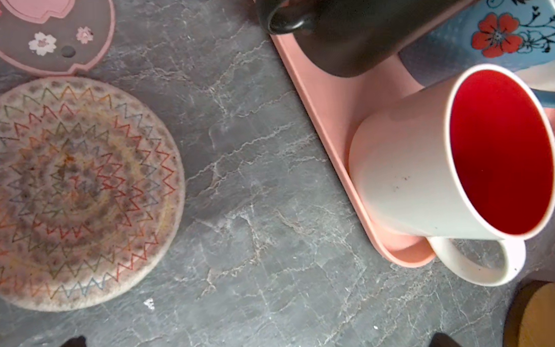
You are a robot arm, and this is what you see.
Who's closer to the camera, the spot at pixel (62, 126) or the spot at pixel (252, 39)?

The spot at pixel (62, 126)

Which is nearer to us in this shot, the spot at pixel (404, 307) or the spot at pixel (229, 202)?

The spot at pixel (229, 202)

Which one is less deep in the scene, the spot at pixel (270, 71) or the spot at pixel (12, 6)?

The spot at pixel (12, 6)

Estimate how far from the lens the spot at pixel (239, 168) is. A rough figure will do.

208mm

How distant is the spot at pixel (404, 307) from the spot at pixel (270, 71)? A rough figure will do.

177mm

